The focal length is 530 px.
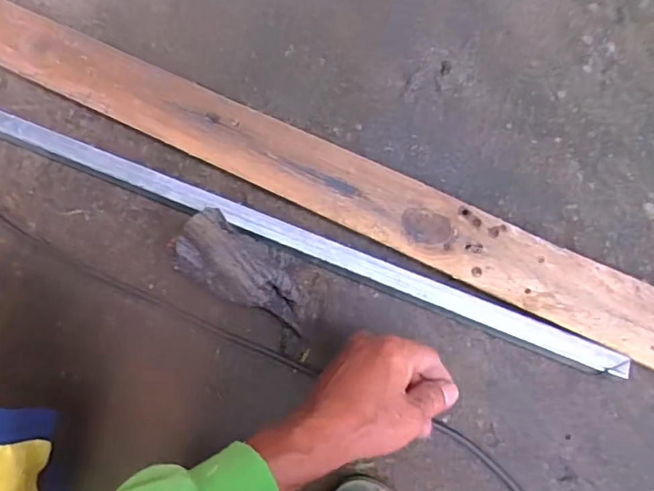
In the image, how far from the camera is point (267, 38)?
1.642 feet

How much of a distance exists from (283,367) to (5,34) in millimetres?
410

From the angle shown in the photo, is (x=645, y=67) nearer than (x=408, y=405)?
No

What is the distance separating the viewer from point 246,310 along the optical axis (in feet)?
1.571

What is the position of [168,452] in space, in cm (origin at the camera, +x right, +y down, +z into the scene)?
(-14.3, 18.6, 47.1)

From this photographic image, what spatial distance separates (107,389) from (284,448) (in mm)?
243

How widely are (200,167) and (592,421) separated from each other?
410mm

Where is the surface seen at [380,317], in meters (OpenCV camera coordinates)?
(0.048, 0.064, 0.472)

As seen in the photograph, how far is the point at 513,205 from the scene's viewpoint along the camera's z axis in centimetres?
47.0

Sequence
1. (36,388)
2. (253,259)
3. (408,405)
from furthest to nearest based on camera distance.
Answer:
(36,388) → (253,259) → (408,405)

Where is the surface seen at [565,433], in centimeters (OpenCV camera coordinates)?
(20.1, 15.8, 45.2)

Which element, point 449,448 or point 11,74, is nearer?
point 449,448

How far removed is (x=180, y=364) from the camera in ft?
1.581

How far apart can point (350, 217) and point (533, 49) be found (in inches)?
8.78

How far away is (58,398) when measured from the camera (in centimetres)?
48.7

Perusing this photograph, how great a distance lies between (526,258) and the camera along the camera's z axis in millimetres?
449

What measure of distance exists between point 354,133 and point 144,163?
200mm

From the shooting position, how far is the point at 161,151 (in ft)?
1.626

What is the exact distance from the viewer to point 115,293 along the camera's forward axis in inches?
19.28

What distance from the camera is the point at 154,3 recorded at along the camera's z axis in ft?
1.672

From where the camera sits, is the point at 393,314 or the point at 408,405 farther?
the point at 393,314

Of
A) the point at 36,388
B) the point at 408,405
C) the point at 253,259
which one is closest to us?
the point at 408,405

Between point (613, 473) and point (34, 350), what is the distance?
1.712 ft
